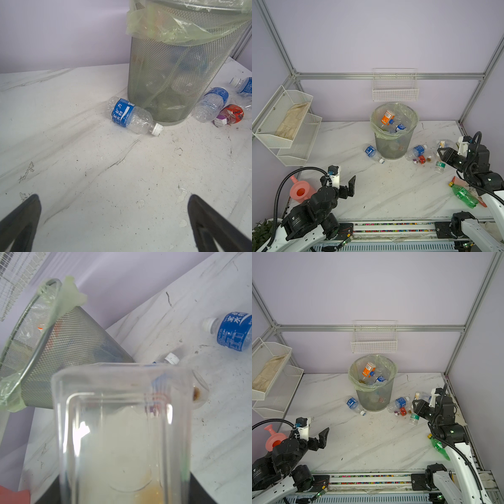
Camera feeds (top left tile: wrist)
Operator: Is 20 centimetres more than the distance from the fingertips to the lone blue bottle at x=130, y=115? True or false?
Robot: false
